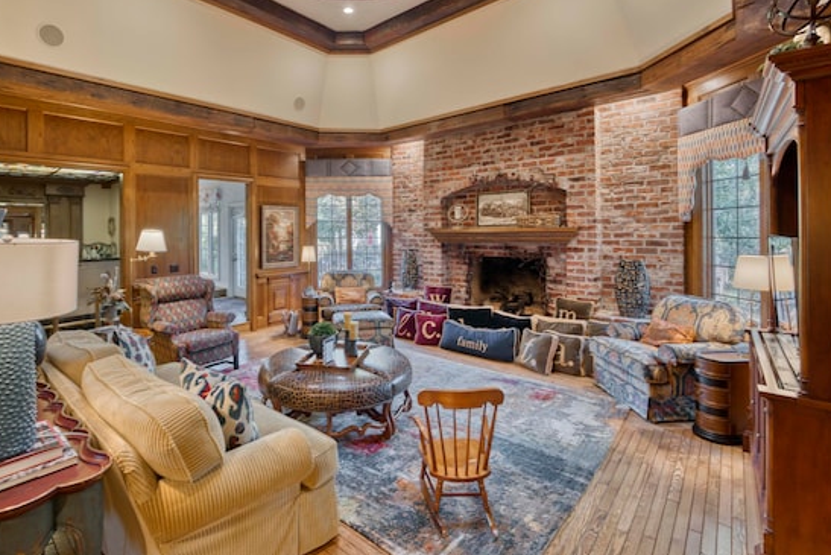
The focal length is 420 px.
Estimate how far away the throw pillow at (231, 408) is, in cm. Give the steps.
Edges: (222, 376), (252, 441)
Actual size ≈ 34.6 cm
Size in pixels = √((252 − 222)² + (441 − 376)²) = 72 px
Depth = focal length × actual size / size in pixels = 420 × 34.6 / 72 = 201.8 cm
